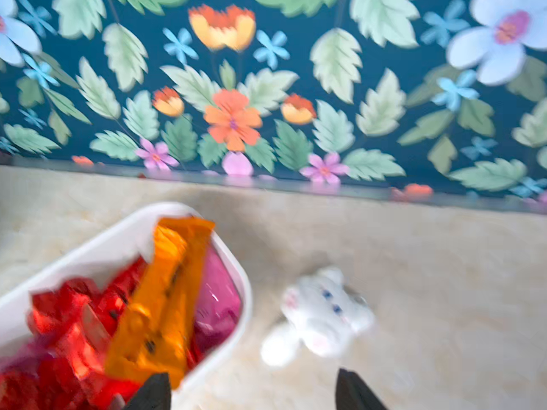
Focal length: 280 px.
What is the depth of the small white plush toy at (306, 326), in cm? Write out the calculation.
True span: about 10.6 cm
Opposite edges: (264, 362), (350, 291)
Span in the image = sqrt((350 - 264)^2 + (362 - 291)^2) = 112 px
Depth = focal length * true span / span in the image = 280 * 10.6 / 112 = 26.5 cm
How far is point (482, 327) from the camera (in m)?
0.291
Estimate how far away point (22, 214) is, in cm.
39.4
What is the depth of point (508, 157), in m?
0.319
